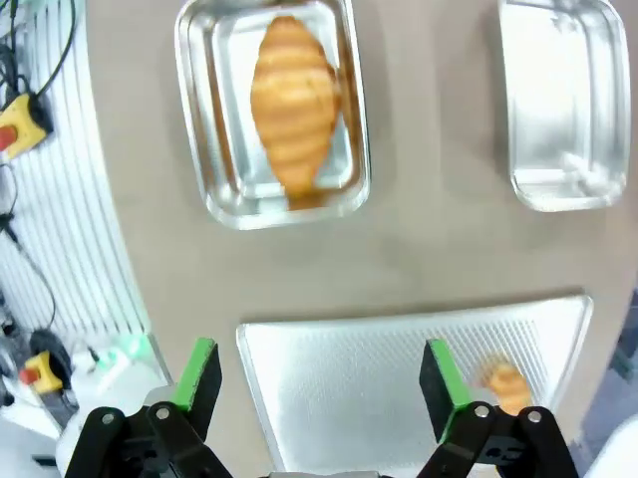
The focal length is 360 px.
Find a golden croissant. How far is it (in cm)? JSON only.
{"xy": [295, 92], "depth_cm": 23.8}
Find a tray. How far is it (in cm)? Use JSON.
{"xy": [220, 34], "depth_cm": 25.8}
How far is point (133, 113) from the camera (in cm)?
29.6
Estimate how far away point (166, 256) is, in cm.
35.2
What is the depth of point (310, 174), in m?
0.284
